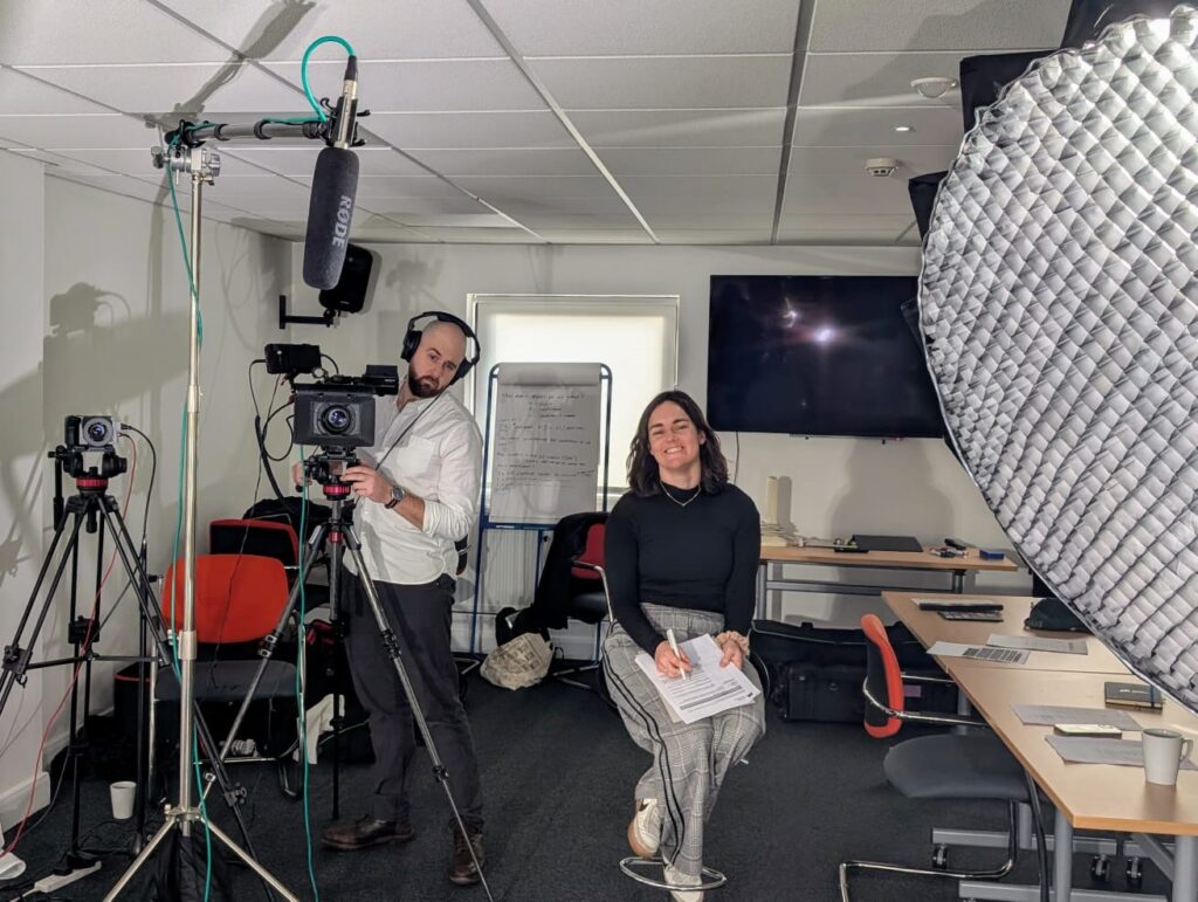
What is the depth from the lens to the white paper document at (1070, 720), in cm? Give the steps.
Edges: (1018, 718), (1139, 724)
Physical size across the view: about 28.4 cm
Size in the image = sqrt((1139 - 1018)^2 + (724 - 718)^2) = 121 px
Focal length: about 1050 px
Distance from the camera = focal length * physical size / size in the image = 1050 * 28.4 / 121 = 246.4 cm
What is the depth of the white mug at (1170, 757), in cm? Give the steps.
Edges: (1166, 729), (1166, 787)
Physical size across the view: about 11.1 cm
Size in the image = 787 - 729 = 58 px
Distance from the camera = focal length * physical size / size in the image = 1050 * 11.1 / 58 = 200.9 cm
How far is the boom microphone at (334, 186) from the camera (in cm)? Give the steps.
Edges: (353, 54), (319, 291)
Physical size across the view: about 29.7 cm
Size in the image = sqrt((353 - 319)^2 + (291 - 54)^2) = 239 px
Distance from the camera = focal length * physical size / size in the image = 1050 * 29.7 / 239 = 130.5 cm
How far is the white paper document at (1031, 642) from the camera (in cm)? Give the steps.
Edges: (988, 640), (1087, 647)
Physical size across the view: about 30.7 cm
Size in the image = sqrt((1087 - 988)^2 + (647 - 640)^2) = 99 px
Distance from the camera = focal length * physical size / size in the image = 1050 * 30.7 / 99 = 325.6 cm
